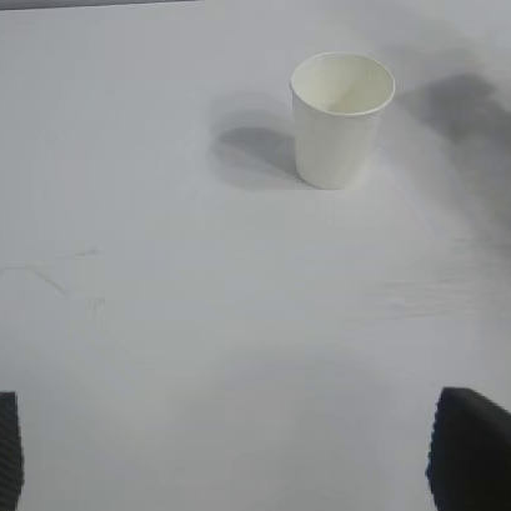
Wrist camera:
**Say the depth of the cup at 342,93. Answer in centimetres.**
49.4 centimetres

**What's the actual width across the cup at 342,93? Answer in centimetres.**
6.0 centimetres

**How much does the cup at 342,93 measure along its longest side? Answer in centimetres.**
9.8 centimetres

